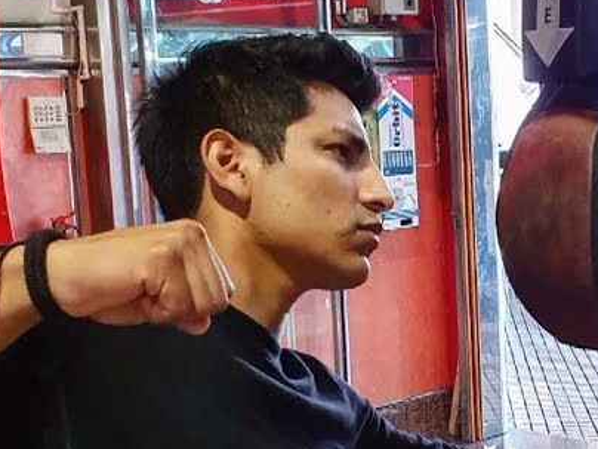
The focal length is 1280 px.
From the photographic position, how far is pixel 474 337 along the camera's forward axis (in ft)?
17.5

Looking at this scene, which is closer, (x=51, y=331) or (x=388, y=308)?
(x=51, y=331)

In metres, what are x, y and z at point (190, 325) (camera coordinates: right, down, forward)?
(-0.09, 0.09, 1.19)

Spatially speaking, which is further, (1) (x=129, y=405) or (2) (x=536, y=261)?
(1) (x=129, y=405)

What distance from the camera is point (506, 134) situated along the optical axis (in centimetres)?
1007

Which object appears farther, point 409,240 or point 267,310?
point 409,240

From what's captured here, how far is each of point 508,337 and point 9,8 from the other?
4576mm

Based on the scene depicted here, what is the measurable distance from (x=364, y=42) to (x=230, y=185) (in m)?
3.58

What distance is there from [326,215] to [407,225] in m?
3.73

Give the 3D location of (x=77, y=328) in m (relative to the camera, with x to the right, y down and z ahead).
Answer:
(-0.24, 0.12, 1.52)

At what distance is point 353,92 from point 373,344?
3.64 meters

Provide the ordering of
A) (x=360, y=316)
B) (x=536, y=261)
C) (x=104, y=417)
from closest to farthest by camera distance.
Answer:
(x=536, y=261) < (x=104, y=417) < (x=360, y=316)

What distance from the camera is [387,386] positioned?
17.6 ft

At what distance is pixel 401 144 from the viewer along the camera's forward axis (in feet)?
17.3

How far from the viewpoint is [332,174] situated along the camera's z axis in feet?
5.41

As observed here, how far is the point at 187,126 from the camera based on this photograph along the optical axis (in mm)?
1719

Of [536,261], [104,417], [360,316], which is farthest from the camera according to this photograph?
[360,316]

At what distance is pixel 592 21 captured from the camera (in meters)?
1.19

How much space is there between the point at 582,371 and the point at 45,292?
594 cm

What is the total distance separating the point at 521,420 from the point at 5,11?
9.45 ft

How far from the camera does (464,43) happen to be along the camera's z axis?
5271mm

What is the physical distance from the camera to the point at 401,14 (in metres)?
5.25

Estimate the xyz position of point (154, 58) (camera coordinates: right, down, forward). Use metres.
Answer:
(-0.50, -0.59, 4.69)
